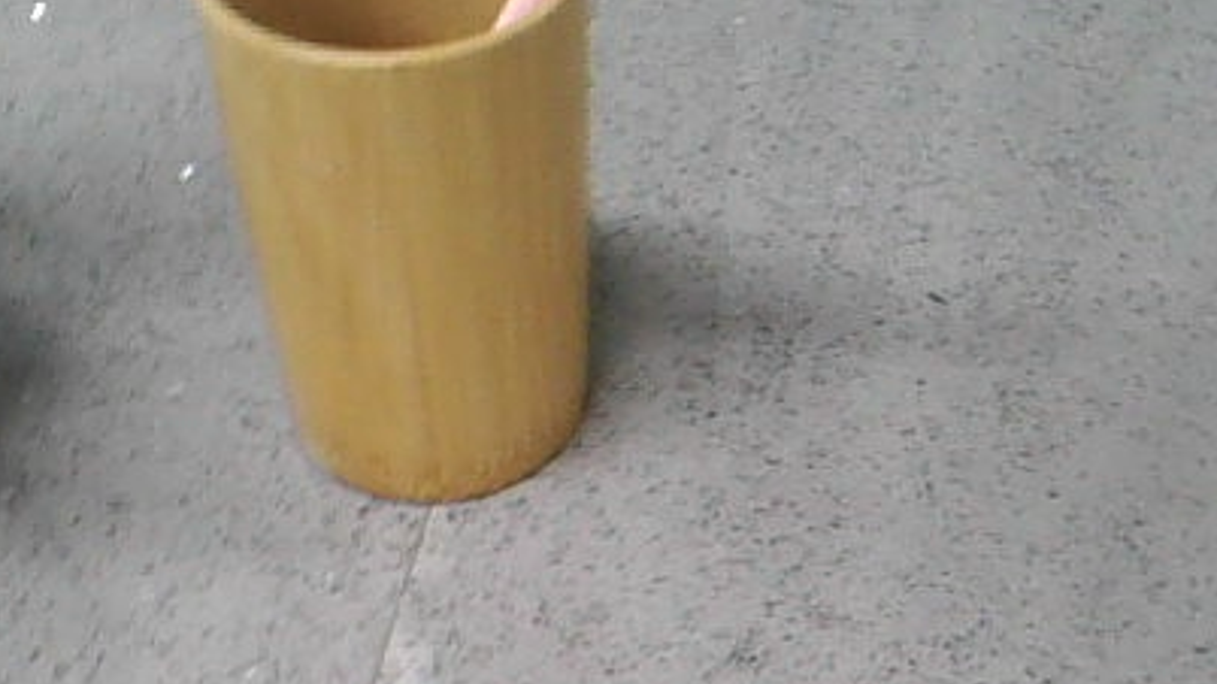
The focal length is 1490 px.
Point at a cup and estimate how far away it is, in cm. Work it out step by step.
Location: (413, 152)
Opposite edges: (246, 211), (585, 131)
Size in the image = √((585 - 246)² + (211 - 131)²) = 348 px
True size ≈ 7.5 cm
Depth = focal length × true size / size in the image = 1490 × 7.5 / 348 = 32.1 cm
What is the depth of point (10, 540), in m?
0.38
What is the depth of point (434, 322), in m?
0.33
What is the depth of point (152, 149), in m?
0.48
